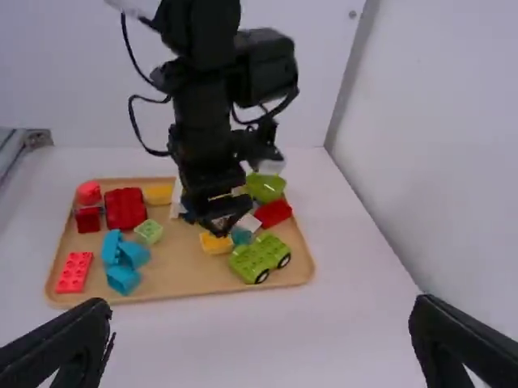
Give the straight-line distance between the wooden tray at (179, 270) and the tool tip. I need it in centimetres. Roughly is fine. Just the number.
40
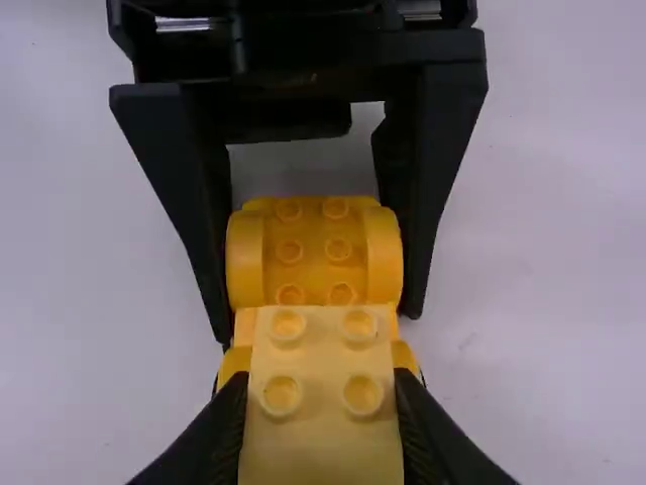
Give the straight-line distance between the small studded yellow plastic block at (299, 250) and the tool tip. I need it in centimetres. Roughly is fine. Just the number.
5
